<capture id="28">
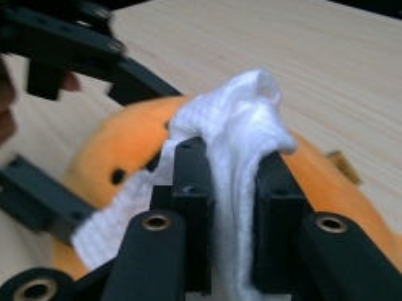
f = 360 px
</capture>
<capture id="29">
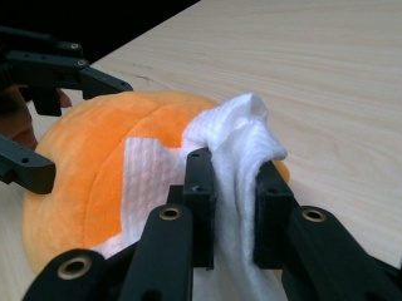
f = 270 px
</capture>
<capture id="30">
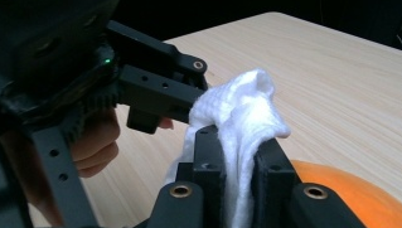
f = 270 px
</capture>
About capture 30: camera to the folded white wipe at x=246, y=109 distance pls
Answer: 7.6 centimeters
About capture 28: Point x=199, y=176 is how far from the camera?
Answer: 8.1 centimeters
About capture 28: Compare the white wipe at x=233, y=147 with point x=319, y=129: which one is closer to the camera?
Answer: the white wipe at x=233, y=147
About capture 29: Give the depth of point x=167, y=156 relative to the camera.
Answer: 10.4 centimeters
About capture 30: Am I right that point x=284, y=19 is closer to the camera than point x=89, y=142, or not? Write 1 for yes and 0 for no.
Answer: 0
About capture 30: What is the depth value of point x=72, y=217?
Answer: 9.1 centimeters
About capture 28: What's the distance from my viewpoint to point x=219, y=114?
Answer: 9.8 centimeters
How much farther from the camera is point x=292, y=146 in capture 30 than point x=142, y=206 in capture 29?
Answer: 19.4 centimeters
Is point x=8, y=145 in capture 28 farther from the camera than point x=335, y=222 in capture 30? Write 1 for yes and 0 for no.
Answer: 1
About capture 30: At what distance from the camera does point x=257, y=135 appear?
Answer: 7.1 centimeters
